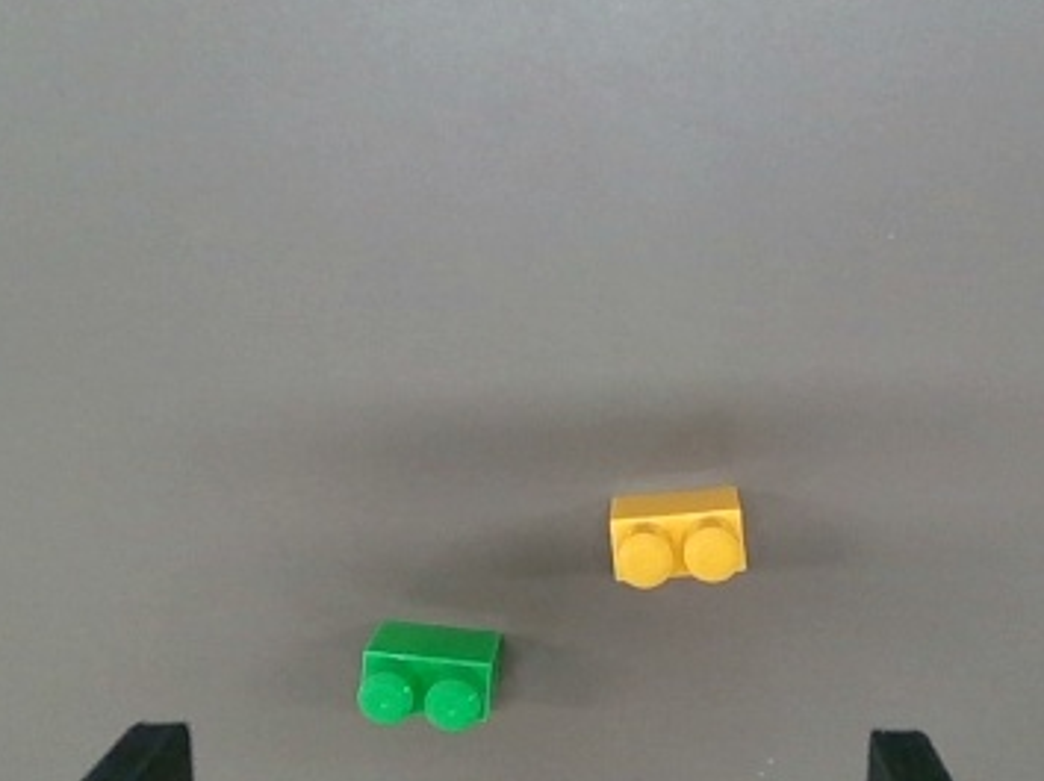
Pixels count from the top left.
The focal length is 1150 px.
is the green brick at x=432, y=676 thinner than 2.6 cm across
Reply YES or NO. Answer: NO
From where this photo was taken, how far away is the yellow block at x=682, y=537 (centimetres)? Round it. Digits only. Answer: 54
